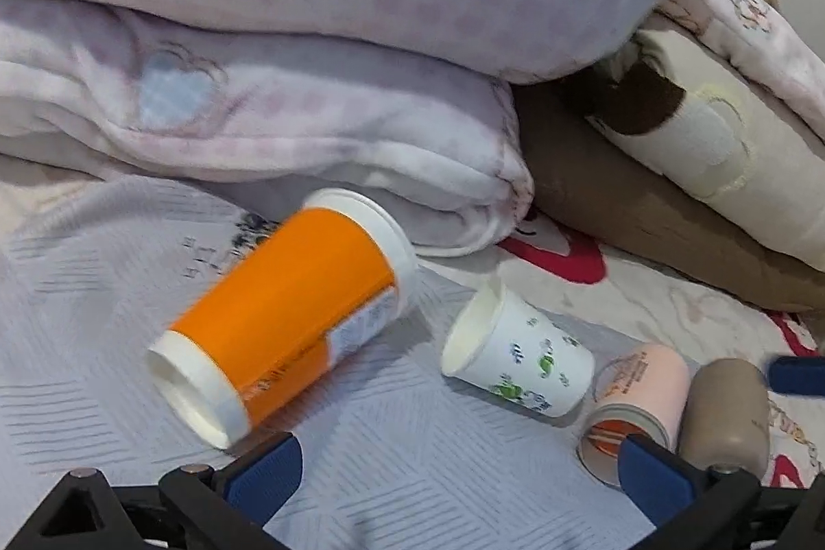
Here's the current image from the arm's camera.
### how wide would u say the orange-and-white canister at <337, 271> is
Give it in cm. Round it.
7 cm

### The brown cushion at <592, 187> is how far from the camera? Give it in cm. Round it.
50 cm

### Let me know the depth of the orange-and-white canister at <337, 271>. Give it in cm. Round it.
24 cm

